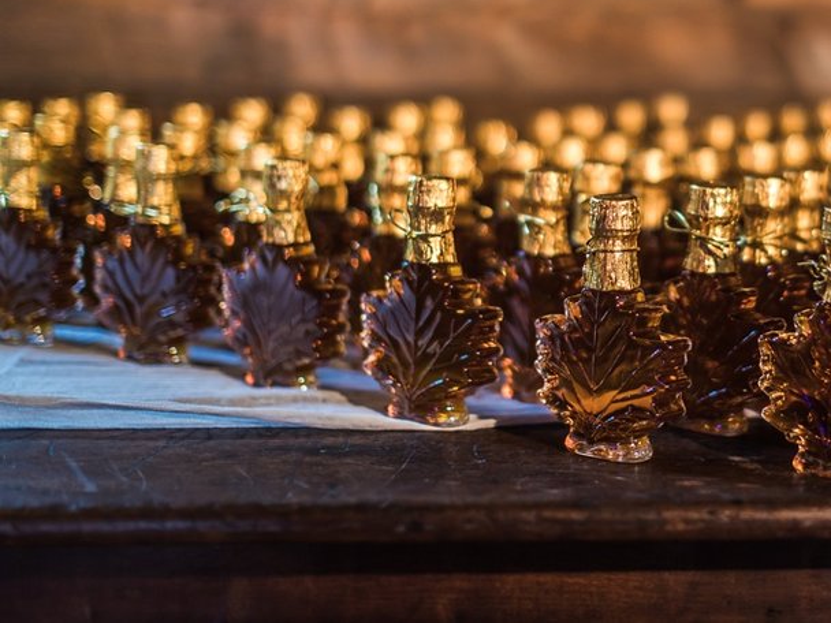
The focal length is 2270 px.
The true length of the gold bottle cap at pixel x=431, y=222, not its pixel size, is 3.8cm.
Measured across, the gold bottle cap at pixel x=431, y=222 comes to 2.0cm.
The range from the camera to the gold bottle cap at pixel x=431, y=222 is 97.6cm.
